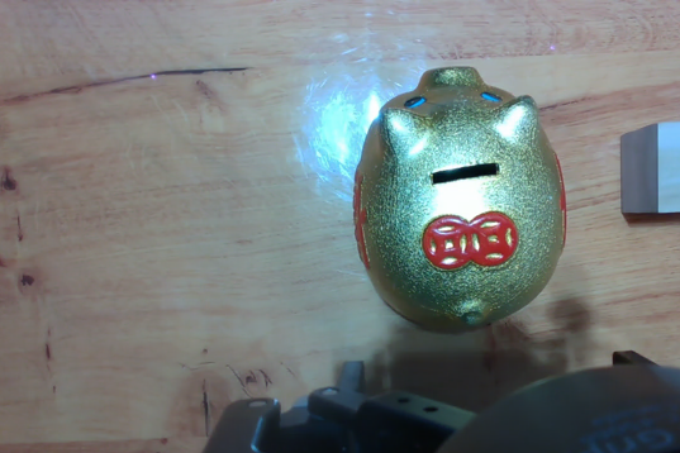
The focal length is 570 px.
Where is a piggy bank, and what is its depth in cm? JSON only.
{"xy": [460, 198], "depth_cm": 30.5}
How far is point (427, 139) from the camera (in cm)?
31.2
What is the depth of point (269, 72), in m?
0.424
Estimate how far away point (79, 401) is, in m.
0.431
